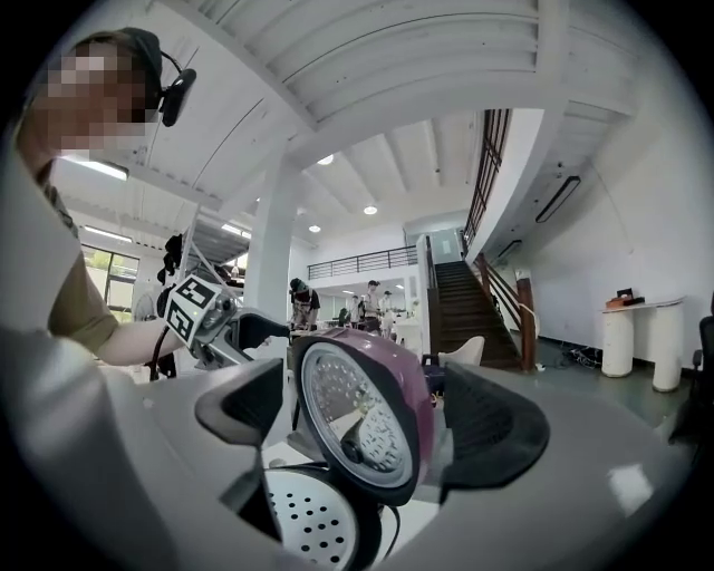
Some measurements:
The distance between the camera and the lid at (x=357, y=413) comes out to 17.7 centimetres.
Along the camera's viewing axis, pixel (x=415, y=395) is 11.7 centimetres out.
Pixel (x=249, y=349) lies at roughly 93.2 centimetres from the camera.
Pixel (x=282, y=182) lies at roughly 122.1 centimetres from the camera.
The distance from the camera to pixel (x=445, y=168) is 504.9 centimetres.
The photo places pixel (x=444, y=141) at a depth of 395.9 centimetres.
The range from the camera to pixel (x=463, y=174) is 516.6 centimetres.
